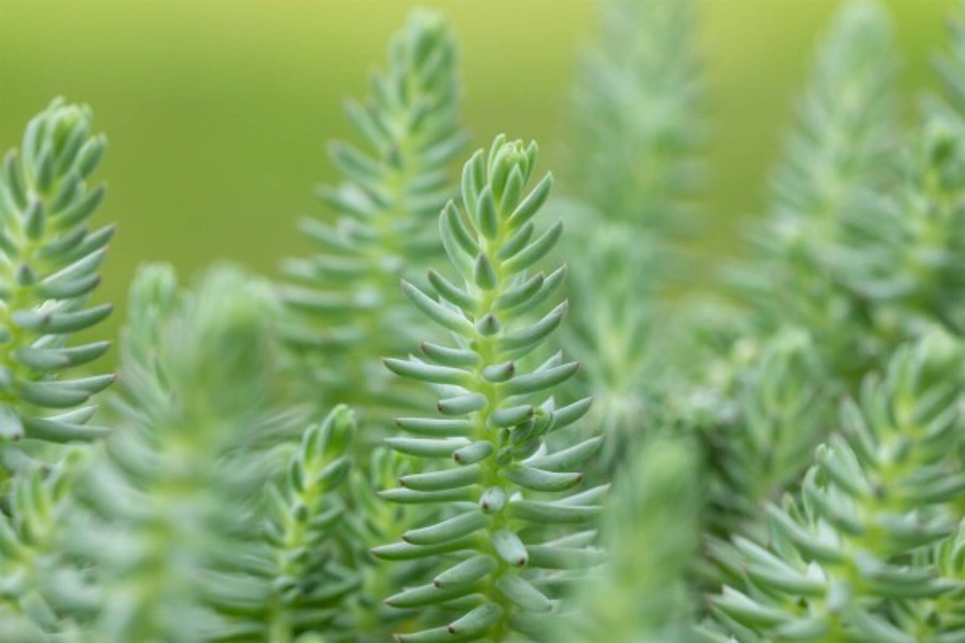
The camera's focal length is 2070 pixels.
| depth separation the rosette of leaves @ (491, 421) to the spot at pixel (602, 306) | 91mm. |
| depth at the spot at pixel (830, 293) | 354mm. |
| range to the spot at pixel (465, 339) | 258mm. |
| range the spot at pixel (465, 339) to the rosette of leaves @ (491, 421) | 12mm. |
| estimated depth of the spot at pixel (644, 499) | 206mm. |
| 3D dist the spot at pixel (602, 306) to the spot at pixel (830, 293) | 41mm. |
